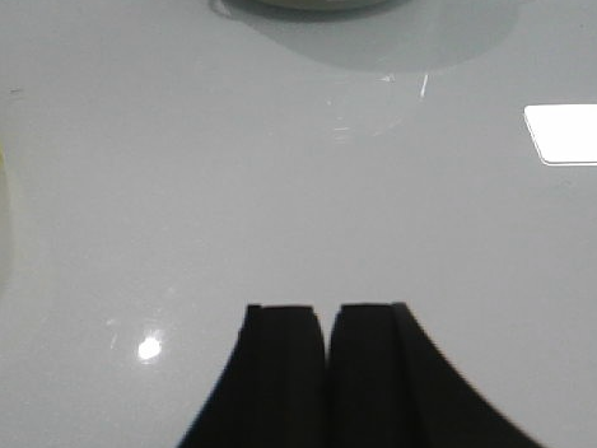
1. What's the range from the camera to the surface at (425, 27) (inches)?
That's 22 inches.
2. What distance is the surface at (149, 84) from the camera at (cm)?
Close to 51 centimetres.
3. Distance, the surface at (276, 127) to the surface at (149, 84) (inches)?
Around 5 inches, point to point.
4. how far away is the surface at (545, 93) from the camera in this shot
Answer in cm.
Around 49 centimetres.
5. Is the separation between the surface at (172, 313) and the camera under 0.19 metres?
No.
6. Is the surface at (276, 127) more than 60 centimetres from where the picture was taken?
No.
